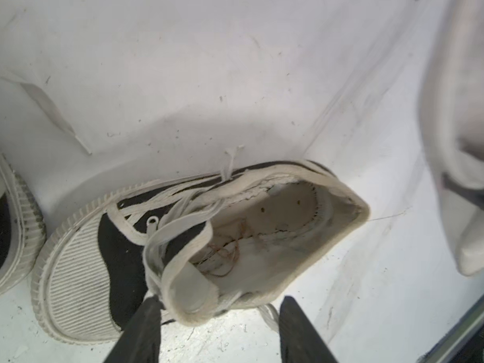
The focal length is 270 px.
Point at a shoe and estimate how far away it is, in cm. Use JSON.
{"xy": [228, 246], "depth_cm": 22.0}
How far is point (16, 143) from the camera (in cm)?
19.8
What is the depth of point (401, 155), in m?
0.312
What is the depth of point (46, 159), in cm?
20.3
